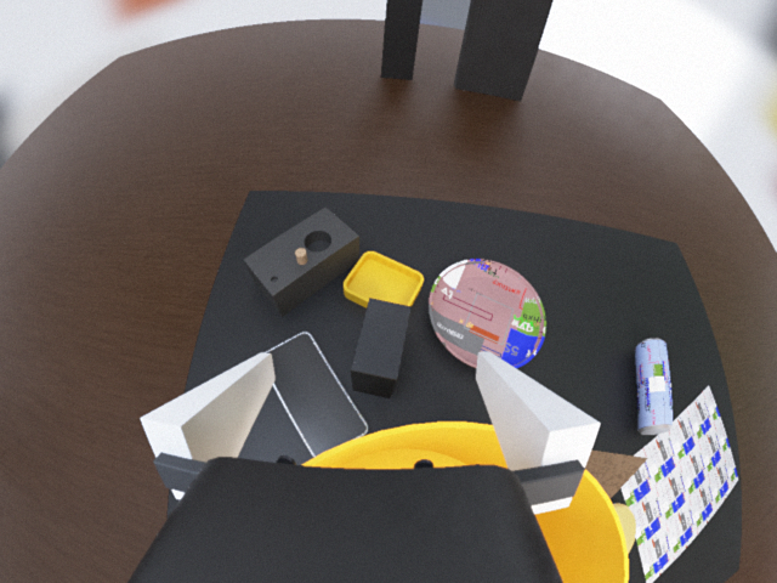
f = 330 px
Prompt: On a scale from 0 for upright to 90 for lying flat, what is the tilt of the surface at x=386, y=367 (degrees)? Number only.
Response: 90

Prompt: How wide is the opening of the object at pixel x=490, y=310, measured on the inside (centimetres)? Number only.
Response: 15.5

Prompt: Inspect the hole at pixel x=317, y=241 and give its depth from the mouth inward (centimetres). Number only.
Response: 2.0

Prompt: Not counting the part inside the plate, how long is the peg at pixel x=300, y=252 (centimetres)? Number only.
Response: 1.6

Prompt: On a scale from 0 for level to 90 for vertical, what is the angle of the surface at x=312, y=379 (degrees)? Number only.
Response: 0

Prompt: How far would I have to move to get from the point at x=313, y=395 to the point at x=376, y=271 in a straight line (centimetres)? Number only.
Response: 18.3

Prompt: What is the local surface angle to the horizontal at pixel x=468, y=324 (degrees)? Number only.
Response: 0

